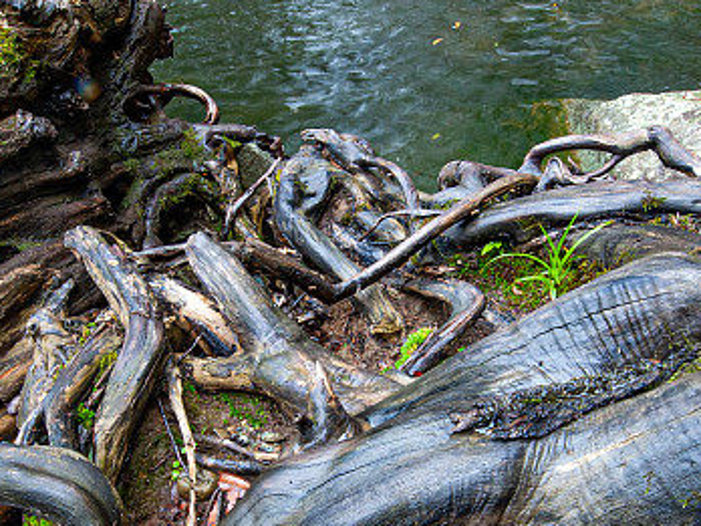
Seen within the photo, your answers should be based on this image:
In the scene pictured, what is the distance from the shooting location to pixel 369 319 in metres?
3.75

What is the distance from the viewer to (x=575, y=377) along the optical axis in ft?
6.88

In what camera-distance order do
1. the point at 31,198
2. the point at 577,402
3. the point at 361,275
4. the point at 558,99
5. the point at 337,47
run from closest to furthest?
the point at 577,402, the point at 361,275, the point at 31,198, the point at 558,99, the point at 337,47

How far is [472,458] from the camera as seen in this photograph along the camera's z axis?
1939mm

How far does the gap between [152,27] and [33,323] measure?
290cm

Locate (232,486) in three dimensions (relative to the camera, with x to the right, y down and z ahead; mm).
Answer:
(-451, 860, 2691)

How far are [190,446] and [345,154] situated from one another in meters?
3.13

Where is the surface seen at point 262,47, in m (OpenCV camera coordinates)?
(-1.20, -2.88, 10.46)

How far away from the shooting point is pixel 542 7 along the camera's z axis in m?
11.0

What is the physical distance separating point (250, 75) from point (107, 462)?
7755 millimetres

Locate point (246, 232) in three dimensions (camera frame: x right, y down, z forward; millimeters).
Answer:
(-636, -164, 4513)

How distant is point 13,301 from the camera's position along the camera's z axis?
3693 mm

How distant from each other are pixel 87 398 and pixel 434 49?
8.11 meters

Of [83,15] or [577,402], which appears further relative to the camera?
[83,15]

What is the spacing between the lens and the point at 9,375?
3328 mm

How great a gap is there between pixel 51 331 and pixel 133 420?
80 centimetres

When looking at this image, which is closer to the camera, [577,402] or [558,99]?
[577,402]

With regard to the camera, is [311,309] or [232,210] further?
[232,210]

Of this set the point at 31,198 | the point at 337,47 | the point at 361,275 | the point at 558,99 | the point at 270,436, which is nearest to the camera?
the point at 270,436

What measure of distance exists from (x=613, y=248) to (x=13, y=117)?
10.9 ft

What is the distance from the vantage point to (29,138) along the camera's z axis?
4.23 metres

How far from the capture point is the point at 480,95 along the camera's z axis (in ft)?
29.2

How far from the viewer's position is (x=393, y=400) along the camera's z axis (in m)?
2.36
